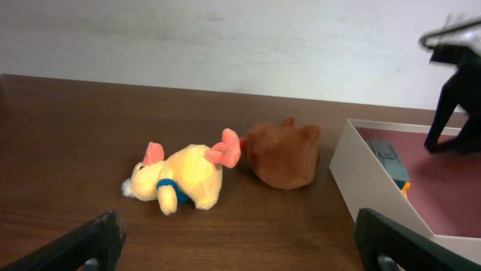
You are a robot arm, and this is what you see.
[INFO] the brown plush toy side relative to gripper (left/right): right
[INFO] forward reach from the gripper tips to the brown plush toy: 21.5 centimeters
